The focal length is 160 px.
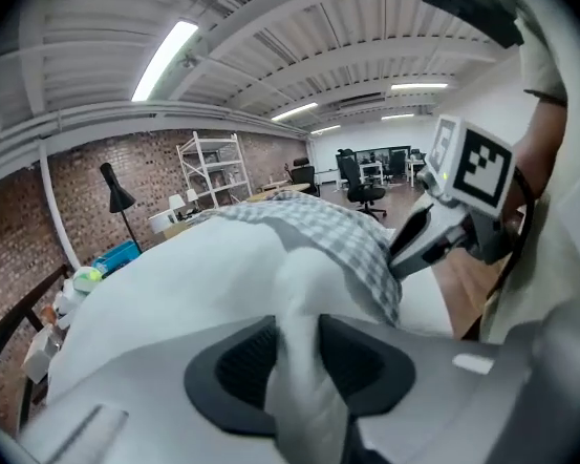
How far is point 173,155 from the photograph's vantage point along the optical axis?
2361 millimetres

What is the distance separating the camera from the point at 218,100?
2806 mm

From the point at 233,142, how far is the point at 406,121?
603.8 centimetres

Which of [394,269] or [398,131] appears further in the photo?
[398,131]

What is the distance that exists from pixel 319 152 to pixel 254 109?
9.695 feet

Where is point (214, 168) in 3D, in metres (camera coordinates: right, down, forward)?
(-1.460, -1.239, 2.825)

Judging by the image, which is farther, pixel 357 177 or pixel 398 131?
pixel 398 131

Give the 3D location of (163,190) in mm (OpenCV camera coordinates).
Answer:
(-2131, -716, 2243)

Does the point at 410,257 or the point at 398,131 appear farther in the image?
the point at 398,131

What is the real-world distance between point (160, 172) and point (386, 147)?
6728 mm

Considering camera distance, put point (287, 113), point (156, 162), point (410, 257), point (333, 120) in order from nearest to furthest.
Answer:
point (410, 257), point (156, 162), point (287, 113), point (333, 120)

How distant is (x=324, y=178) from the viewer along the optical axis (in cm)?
596.2

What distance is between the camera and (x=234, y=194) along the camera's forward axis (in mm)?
3655

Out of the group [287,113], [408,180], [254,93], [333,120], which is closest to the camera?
[254,93]

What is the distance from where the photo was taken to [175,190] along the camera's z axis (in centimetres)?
244.1

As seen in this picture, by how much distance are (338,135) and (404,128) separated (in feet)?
8.296

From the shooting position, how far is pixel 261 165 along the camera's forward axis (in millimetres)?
4523

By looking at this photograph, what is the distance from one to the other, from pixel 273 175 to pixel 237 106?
235.2 centimetres

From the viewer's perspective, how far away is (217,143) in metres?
2.589

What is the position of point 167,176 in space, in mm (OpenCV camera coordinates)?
(-2114, -970, 2298)

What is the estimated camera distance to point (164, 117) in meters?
2.059

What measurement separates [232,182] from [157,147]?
1.484m

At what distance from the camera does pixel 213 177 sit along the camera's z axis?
3.116m
